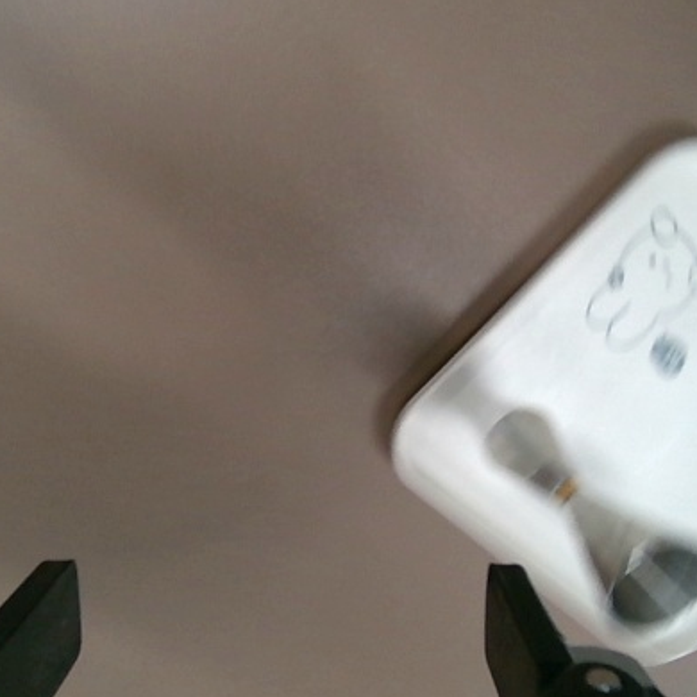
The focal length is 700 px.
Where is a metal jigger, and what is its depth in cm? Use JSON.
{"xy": [651, 572], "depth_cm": 27.2}
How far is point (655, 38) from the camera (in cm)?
30.8
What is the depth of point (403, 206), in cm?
31.3
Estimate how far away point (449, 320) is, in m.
0.342
